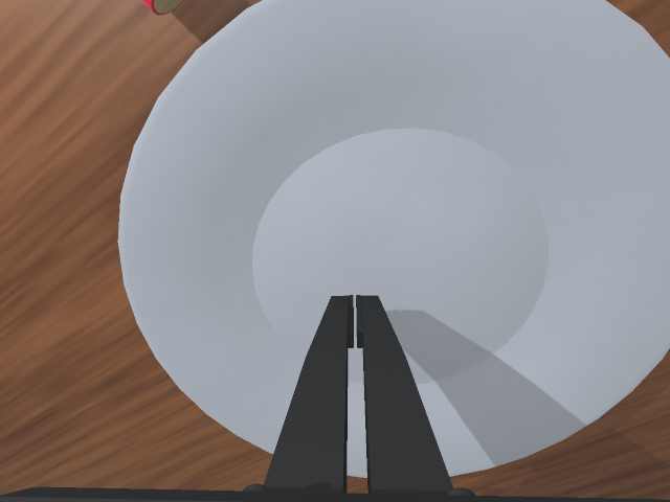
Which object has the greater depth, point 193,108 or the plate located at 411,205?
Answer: My answer is the plate located at 411,205.
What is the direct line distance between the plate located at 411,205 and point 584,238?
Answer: It's about 72 mm.
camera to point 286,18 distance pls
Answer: That's 113 mm.
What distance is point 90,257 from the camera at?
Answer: Depth: 179 mm.
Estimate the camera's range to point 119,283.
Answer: It's 185 mm away.
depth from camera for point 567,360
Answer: It's 176 mm away.
